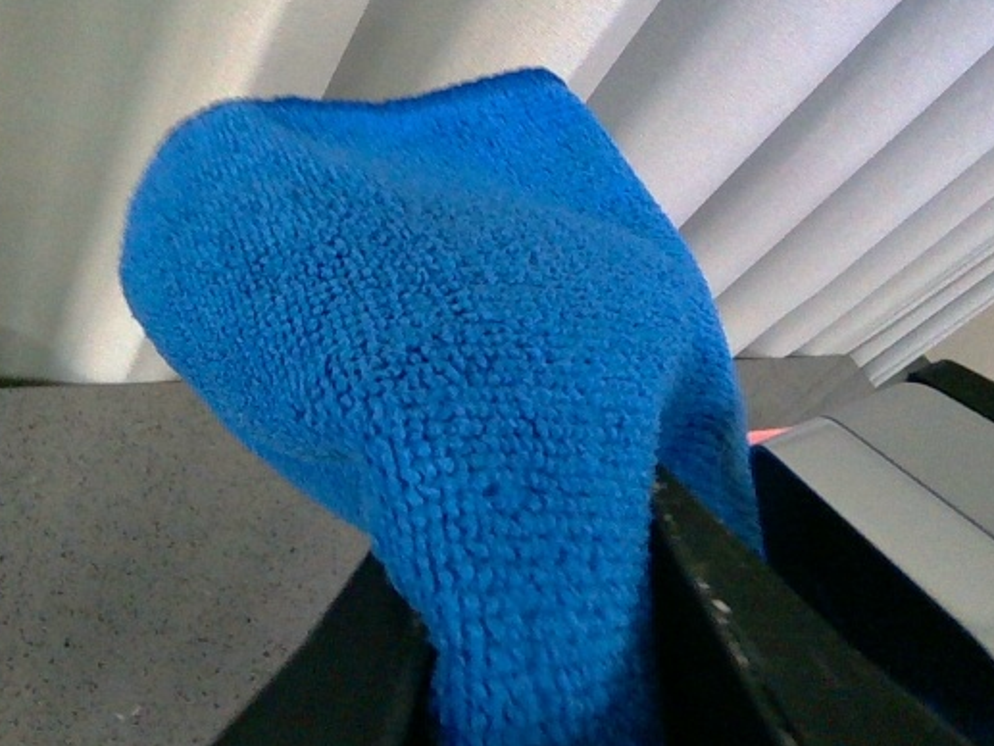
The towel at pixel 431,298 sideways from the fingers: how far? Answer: Left 1.2 centimetres
